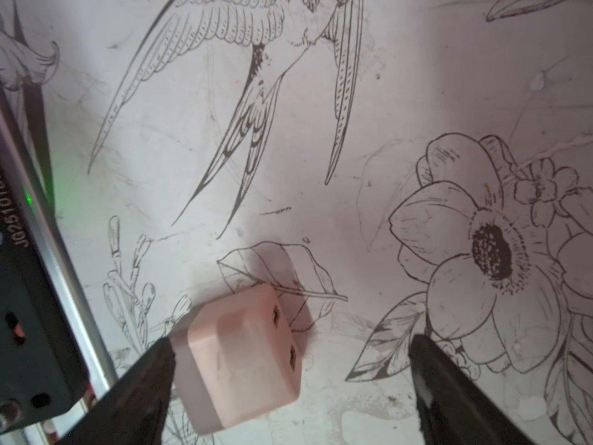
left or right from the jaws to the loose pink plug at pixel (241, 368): left
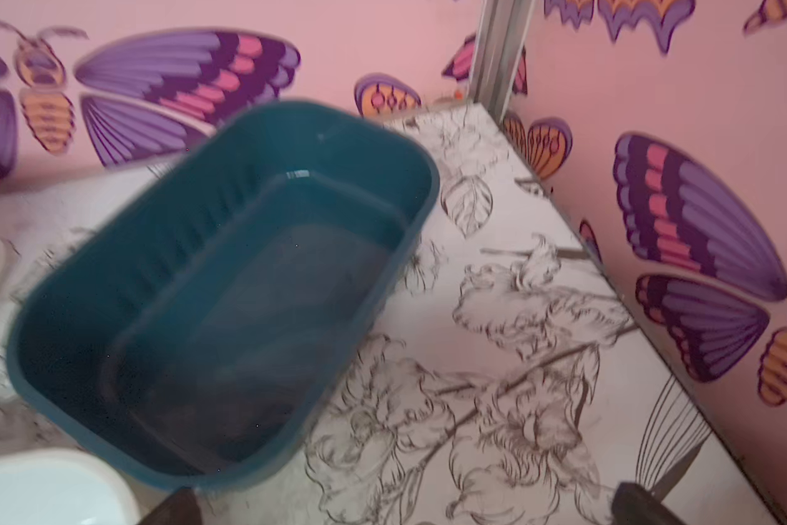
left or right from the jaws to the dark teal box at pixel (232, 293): left
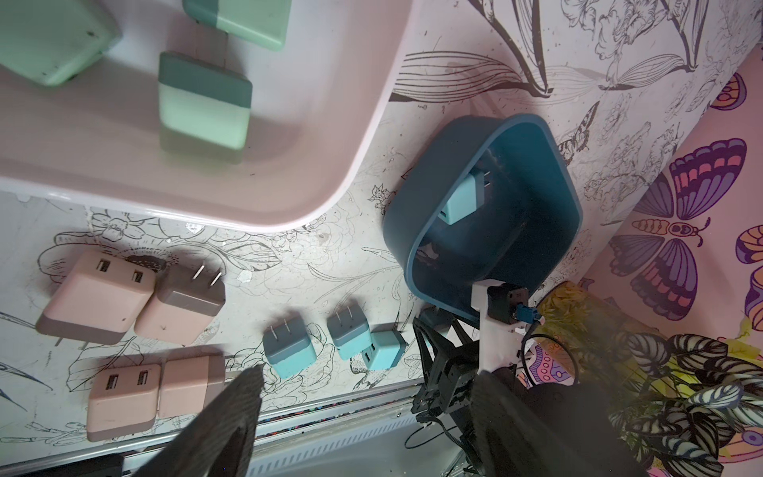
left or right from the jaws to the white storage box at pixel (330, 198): left
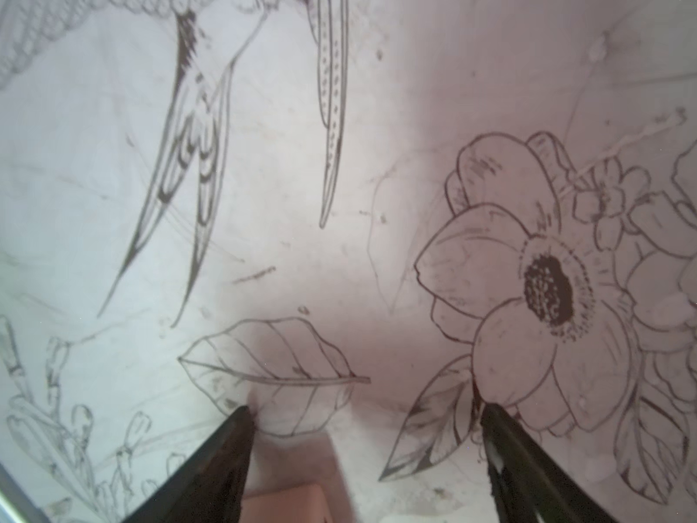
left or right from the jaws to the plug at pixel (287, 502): left
